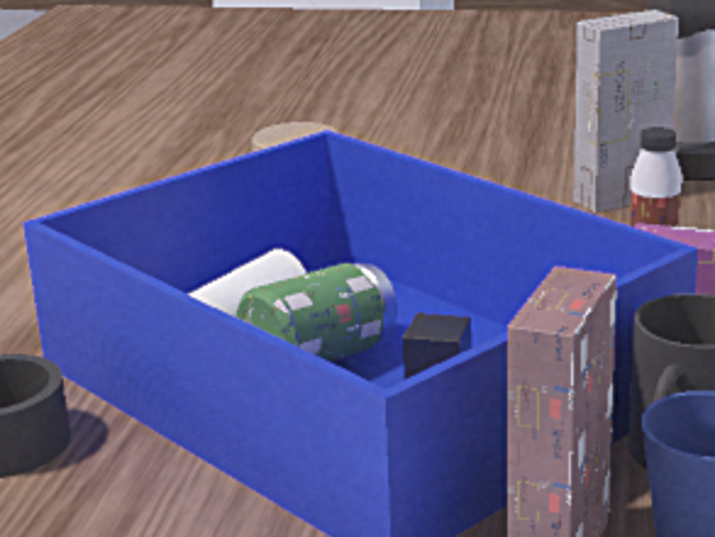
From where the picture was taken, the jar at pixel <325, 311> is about 41.3 in away.
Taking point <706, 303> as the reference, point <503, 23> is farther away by 44.4 in.
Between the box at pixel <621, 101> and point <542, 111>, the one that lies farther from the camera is point <542, 111>.
